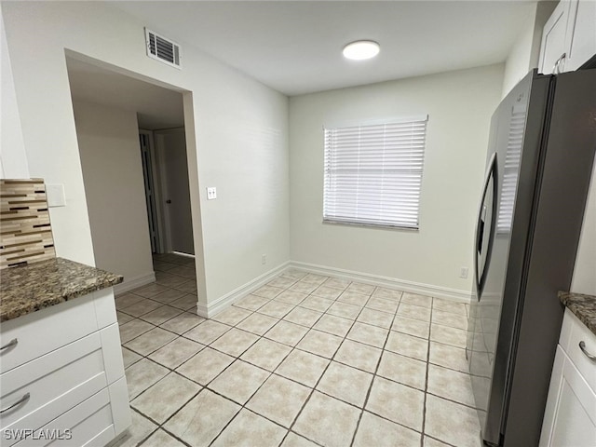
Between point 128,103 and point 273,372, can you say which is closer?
point 273,372

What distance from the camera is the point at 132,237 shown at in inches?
134

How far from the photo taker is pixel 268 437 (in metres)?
1.42

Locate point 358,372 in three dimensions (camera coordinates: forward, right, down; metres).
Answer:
(1.88, 0.42, 1.05)

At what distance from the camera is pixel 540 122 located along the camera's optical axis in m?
1.03

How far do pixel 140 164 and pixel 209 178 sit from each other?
153cm

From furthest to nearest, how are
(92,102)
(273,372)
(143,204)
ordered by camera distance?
(143,204), (92,102), (273,372)

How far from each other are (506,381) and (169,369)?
2020mm

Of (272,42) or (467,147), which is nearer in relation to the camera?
(272,42)

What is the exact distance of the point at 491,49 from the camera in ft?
7.26

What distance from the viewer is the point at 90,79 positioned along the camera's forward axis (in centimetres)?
222

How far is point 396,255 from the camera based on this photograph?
3195 millimetres

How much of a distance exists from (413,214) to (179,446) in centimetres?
284

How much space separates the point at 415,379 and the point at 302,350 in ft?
2.71

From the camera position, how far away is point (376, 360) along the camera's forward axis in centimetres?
200

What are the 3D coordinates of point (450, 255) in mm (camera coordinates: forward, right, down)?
(2920, 1662, 351)

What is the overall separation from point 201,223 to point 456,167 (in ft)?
8.54

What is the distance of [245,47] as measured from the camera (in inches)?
86.2

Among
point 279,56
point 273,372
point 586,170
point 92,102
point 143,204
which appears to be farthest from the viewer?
point 143,204

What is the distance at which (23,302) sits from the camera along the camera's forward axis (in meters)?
0.99

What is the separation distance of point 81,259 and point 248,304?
1644 mm

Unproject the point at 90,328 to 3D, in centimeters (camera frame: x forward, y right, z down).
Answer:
(119, -92, 47)

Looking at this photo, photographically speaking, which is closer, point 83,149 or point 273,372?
point 273,372
